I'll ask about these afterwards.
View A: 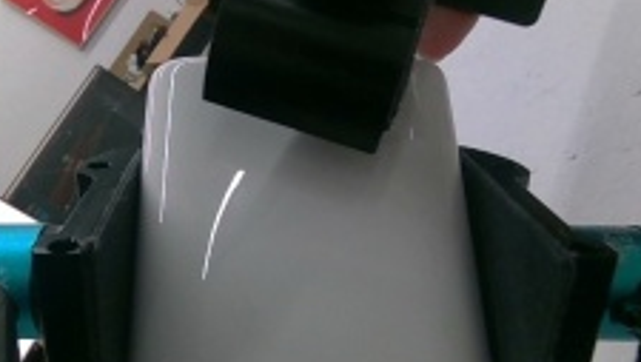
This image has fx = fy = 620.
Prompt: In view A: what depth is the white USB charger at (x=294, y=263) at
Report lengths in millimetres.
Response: 82

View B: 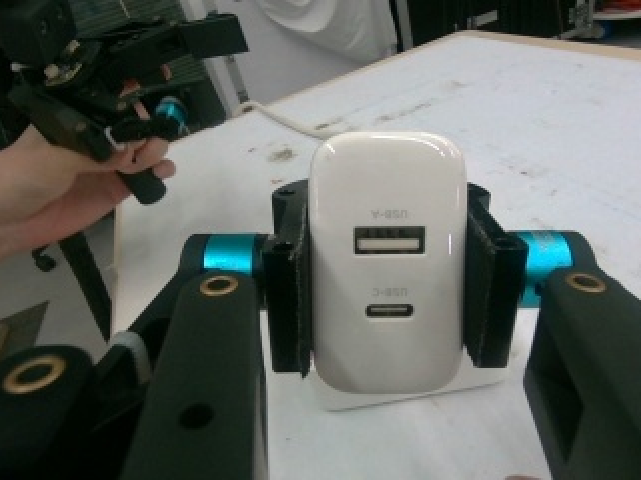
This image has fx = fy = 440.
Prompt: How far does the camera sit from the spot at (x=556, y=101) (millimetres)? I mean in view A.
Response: 301

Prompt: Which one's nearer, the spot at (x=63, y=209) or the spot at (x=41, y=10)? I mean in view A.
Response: spot at (x=63, y=209)

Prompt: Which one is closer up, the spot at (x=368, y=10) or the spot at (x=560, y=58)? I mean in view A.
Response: spot at (x=368, y=10)

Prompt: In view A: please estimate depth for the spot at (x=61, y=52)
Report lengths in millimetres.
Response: 3082

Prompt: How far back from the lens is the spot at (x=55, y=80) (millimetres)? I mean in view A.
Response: 3047

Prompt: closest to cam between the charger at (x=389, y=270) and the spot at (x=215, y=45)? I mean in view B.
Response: charger at (x=389, y=270)

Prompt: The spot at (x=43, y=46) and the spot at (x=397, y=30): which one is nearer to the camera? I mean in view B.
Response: spot at (x=43, y=46)

